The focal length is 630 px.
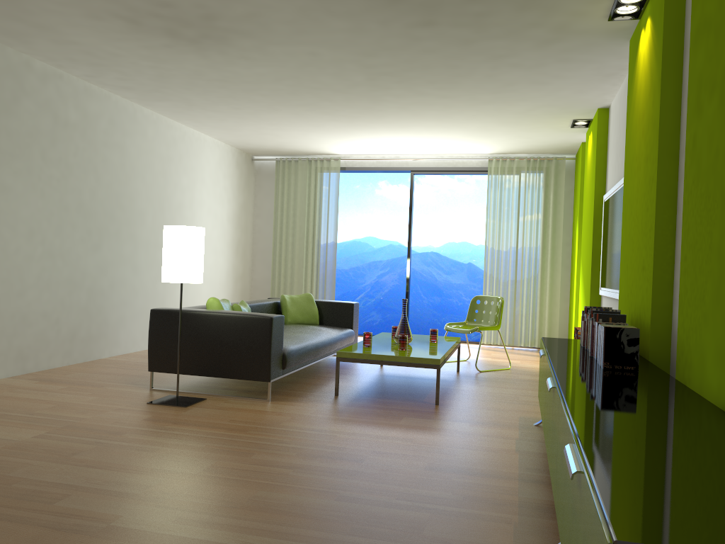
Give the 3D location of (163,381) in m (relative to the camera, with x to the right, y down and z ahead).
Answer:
(-1.64, 0.90, 5.19)

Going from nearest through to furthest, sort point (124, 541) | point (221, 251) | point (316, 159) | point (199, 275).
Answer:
point (124, 541)
point (199, 275)
point (221, 251)
point (316, 159)

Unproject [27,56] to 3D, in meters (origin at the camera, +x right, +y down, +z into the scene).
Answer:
(-2.75, -1.77, 5.15)

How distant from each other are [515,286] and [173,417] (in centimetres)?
566

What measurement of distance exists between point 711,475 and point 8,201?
522cm

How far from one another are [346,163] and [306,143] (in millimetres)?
1025

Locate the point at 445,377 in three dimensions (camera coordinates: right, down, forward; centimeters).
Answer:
(79, 100, 596)

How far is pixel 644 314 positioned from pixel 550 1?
1921 millimetres

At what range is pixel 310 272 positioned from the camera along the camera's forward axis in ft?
30.4

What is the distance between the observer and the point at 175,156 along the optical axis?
7392 millimetres

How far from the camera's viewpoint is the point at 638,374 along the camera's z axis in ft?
9.11

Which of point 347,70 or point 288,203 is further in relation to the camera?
point 288,203

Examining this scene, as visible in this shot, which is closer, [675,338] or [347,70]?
[675,338]

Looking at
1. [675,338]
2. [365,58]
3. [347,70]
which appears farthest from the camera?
[347,70]

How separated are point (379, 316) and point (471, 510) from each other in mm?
12610

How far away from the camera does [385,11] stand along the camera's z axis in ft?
13.1

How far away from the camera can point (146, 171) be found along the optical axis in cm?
685

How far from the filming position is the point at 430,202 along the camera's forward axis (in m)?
15.1

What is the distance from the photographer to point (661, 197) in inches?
128

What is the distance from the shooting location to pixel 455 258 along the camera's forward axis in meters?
15.0

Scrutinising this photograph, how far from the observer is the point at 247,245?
9.44m

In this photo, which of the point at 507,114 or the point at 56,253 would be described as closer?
the point at 56,253

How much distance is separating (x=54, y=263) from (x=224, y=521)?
3947 millimetres
